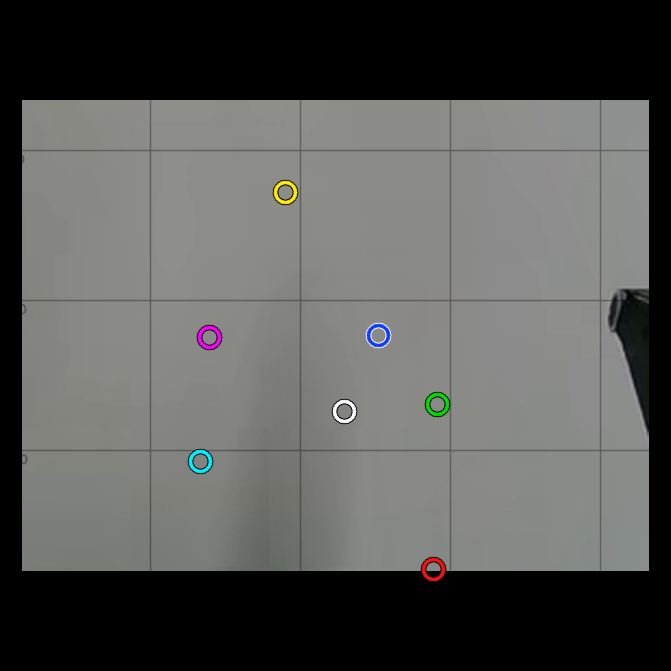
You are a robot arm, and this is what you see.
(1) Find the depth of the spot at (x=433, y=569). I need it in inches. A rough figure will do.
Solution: 6
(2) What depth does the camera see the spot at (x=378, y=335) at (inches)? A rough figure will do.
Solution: 7
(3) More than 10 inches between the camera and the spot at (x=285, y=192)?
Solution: nope
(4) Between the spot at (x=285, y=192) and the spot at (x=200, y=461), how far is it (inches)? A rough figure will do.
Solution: 3
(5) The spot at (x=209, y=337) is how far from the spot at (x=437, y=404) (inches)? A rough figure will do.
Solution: 2
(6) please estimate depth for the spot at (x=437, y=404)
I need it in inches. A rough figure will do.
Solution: 7
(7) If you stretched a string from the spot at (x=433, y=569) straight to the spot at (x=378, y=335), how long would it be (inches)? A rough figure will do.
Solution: 2
